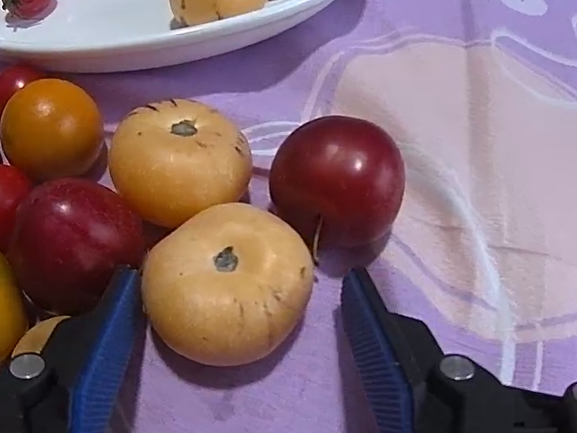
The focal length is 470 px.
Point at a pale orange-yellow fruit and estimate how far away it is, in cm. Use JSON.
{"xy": [226, 284], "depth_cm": 10.6}
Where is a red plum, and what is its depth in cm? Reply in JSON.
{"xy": [336, 181], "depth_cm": 12.2}
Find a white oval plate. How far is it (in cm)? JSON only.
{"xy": [108, 53], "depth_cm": 16.9}
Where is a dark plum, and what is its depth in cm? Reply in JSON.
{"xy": [79, 242], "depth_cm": 11.2}
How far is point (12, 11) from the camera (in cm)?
22.9
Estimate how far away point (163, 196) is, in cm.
13.1
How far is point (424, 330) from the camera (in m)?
0.084
